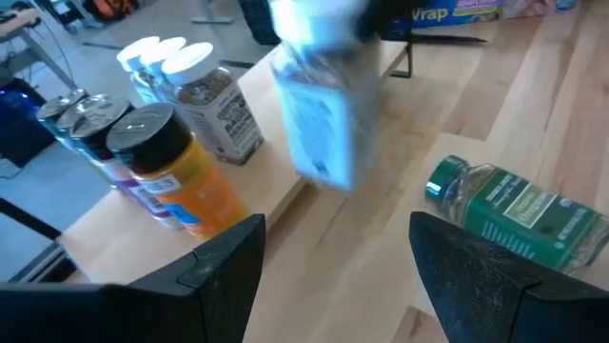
In the camera picture, the vertical way to aim at the pale-lidded spice jar at (210, 100) is up.
Depth aside, aligning with the green-lidded jar at (548, 229) needs a move of 13.9 centimeters right and 4.1 centimeters down.
To be aimed dead at the black lid at (148, 136), I should move in my camera view up.
The black lid at (148, 136) lies ahead of the gripper tips, along the gripper axis, by 7.2 centimeters.
The camera is separated from the pale-lidded spice jar at (210, 100) by 25.1 centimeters.
